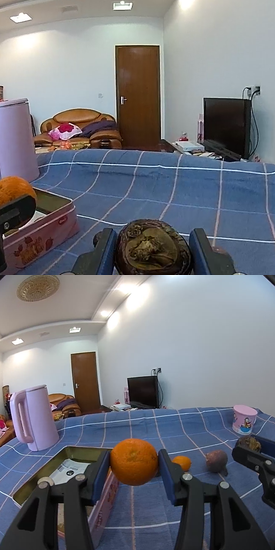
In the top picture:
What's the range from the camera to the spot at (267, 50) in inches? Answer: 54.8 in
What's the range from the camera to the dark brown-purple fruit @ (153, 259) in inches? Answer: 3.6 in
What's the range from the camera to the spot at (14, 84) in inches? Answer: 161.8 in
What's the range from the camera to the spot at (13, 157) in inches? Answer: 19.9 in
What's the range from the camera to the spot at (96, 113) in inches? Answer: 163.6 in
